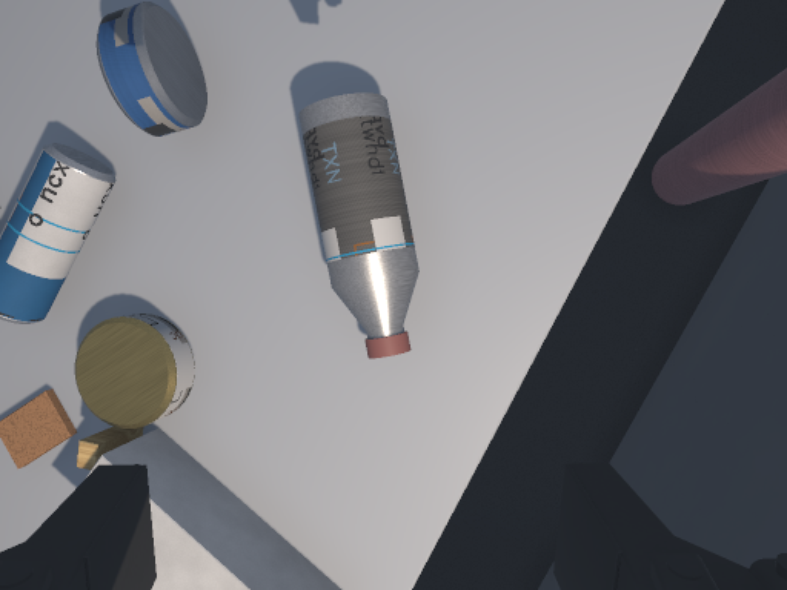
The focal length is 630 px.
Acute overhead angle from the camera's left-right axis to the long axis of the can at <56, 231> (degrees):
58
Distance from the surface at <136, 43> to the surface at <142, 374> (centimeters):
23
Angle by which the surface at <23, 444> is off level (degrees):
0
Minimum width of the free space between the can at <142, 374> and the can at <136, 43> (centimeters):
13
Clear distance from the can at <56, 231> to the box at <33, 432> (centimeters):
6
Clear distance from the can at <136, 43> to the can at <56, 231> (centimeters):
5
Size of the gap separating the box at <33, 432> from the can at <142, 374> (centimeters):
4
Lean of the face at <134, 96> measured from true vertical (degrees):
52
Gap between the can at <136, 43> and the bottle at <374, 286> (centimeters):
8
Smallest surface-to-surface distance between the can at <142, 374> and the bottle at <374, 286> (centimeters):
13
